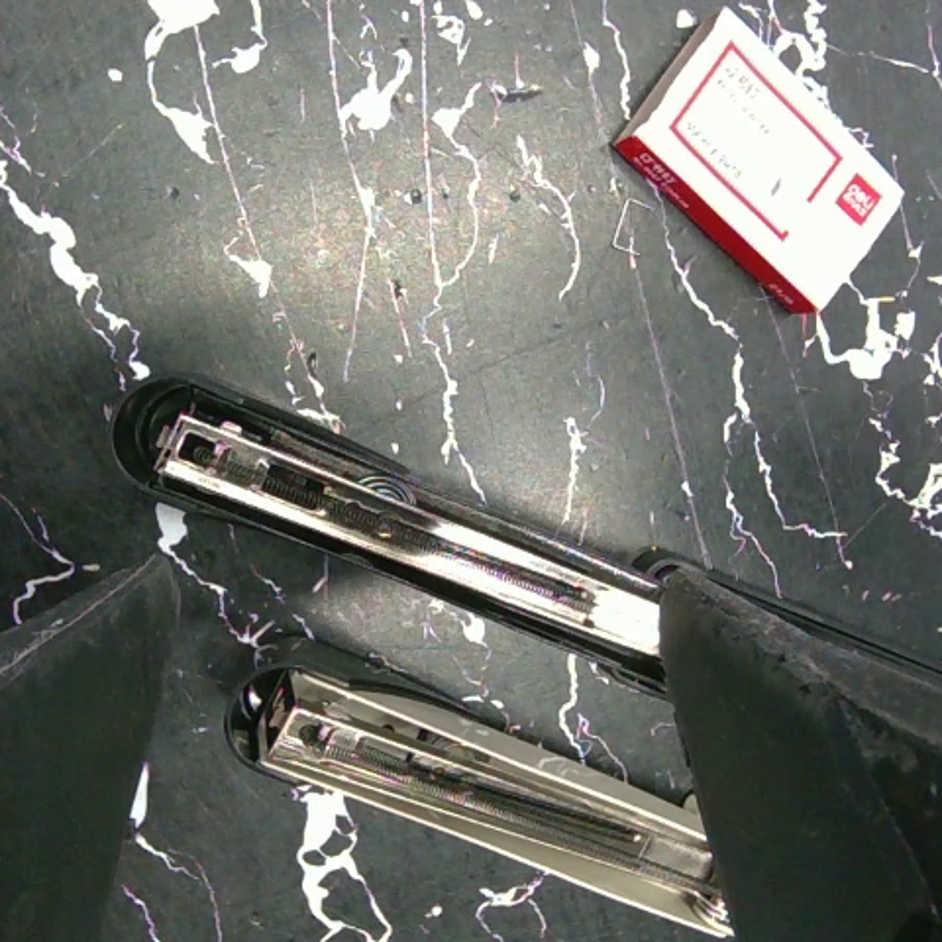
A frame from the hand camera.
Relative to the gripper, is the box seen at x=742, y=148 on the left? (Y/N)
N
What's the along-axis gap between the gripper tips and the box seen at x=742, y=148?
4.4in
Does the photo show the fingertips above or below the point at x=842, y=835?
above
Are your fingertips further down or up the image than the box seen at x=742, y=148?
down
